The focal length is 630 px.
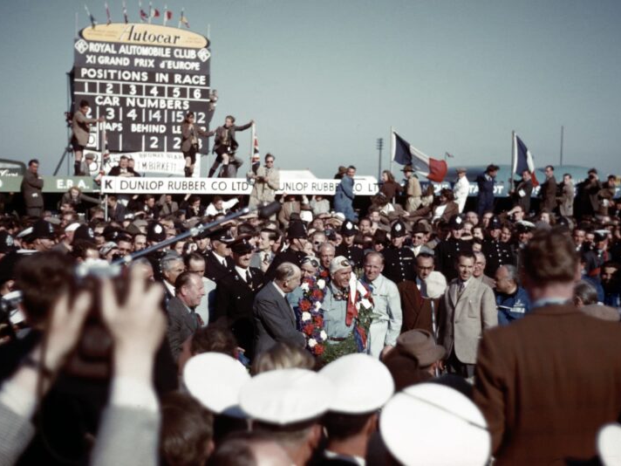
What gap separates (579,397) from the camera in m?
2.57

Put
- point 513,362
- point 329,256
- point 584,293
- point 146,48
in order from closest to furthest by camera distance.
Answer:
point 513,362
point 584,293
point 329,256
point 146,48

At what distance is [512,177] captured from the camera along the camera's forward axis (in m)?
19.9

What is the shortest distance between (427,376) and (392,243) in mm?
6233

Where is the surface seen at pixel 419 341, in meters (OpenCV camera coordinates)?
(0.74, 0.74, 4.29)

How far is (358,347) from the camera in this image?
21.9 feet

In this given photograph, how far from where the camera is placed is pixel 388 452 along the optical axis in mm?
2377

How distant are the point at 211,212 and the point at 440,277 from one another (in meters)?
7.98

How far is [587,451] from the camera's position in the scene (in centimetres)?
262

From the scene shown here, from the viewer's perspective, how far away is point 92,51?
1987cm

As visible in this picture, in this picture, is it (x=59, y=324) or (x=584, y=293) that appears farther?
(x=584, y=293)

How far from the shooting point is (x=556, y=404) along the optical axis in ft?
8.44

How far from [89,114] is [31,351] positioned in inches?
765

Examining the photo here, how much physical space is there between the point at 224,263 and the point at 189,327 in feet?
8.73

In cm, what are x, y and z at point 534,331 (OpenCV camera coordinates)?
(92, 40, 260)

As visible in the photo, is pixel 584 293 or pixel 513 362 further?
pixel 584 293

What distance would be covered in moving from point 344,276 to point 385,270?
303 centimetres

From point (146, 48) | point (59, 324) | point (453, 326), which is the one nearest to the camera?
point (59, 324)

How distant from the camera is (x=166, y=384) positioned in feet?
8.29

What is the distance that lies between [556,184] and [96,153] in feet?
46.8

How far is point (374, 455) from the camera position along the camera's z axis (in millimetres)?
2609

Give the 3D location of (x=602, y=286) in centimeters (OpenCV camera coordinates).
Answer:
(387, 71, 837)

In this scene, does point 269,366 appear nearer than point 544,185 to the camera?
Yes
